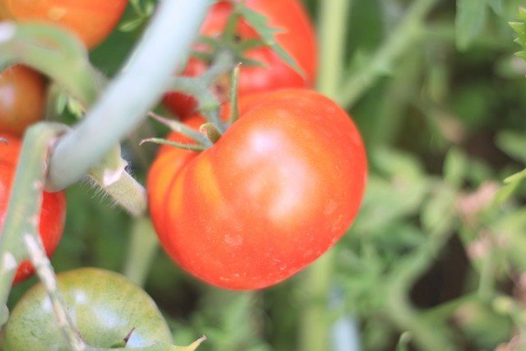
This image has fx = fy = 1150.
Query: open gripper how much for the thick green stem at (120, 182), in cm?
Result: 0.9
Query: Tell me the distance from the viewpoint to the ripe red tomato at (261, 191). I need it in cm.
Result: 34.8
Query: Give me the longest visible dimension of the ripe red tomato at (261, 191). I need it in cm.
Result: 7.0
Query: Estimate, in the real 3D scene, the distance from the thick green stem at (120, 182) to the tomato calyx at (205, 128). I need it in cm.
Result: 3.3
